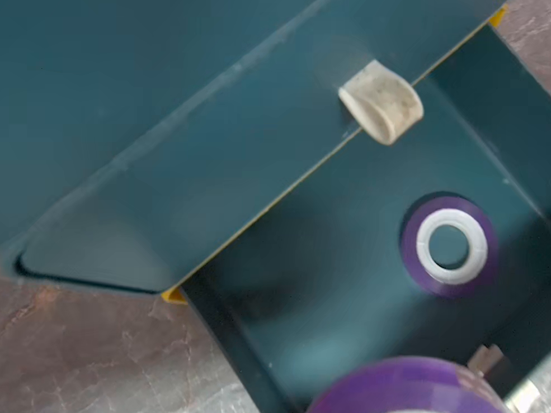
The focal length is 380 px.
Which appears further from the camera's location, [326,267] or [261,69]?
[326,267]

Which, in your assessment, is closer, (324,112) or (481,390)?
(481,390)

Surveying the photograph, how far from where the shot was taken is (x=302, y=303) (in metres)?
0.21

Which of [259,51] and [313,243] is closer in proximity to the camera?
[259,51]

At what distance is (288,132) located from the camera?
113 millimetres

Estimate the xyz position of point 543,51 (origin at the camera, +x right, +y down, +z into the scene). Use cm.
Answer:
(17.8, -9.6, 23.6)

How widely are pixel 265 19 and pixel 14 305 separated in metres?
0.23

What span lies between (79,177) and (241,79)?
3.6 cm

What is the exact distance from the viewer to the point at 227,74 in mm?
78

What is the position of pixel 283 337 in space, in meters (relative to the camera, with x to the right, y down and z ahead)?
(0.006, 0.068, 0.204)

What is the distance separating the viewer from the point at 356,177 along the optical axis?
0.22m

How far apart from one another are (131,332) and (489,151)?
233mm

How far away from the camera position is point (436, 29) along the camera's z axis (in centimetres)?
12.9

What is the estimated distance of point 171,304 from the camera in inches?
8.75

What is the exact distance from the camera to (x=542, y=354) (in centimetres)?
13.4

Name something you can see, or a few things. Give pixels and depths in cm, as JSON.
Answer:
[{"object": "purple tape roll", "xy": [409, 386], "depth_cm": 7.3}]

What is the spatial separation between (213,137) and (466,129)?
0.624 ft

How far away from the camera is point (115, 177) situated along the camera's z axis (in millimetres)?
79
